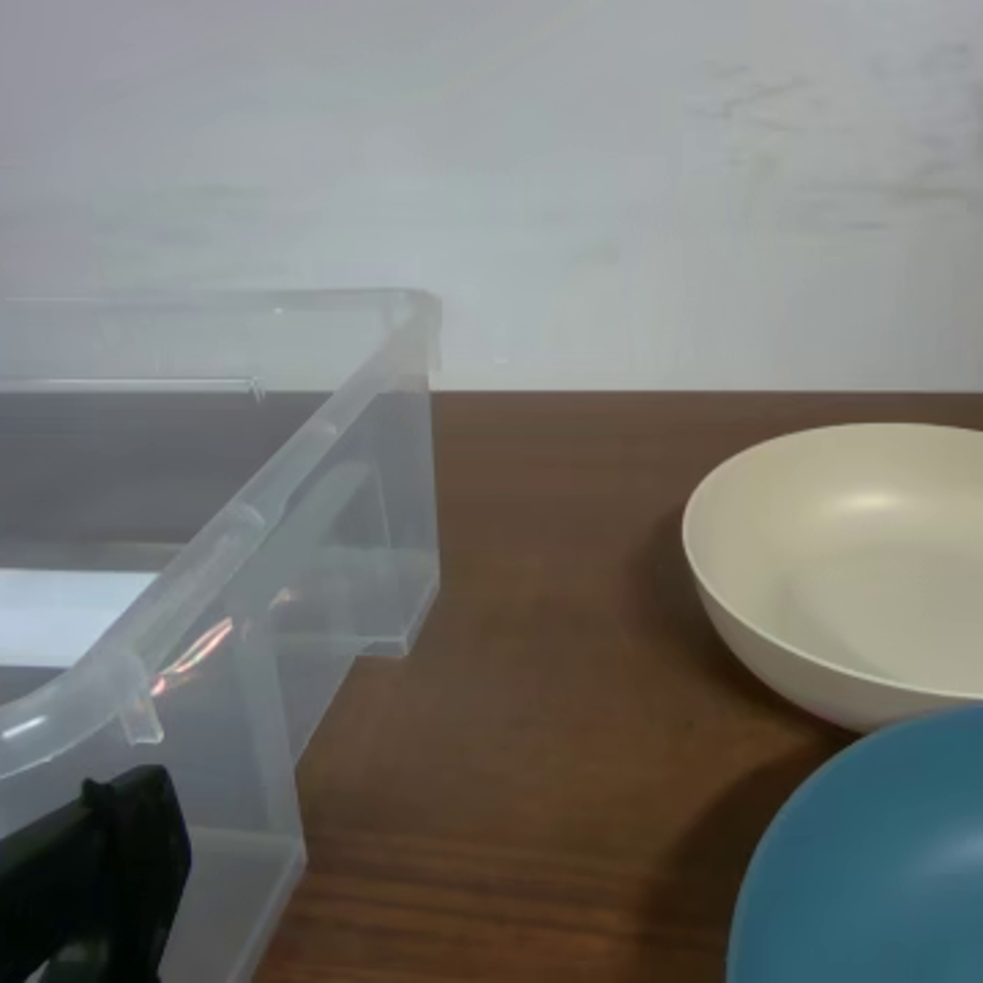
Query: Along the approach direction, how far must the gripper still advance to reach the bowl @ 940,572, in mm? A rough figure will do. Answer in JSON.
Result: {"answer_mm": 287}
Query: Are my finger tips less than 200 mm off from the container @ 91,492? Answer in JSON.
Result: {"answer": false}
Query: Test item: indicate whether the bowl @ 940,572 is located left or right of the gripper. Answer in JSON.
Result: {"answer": "right"}
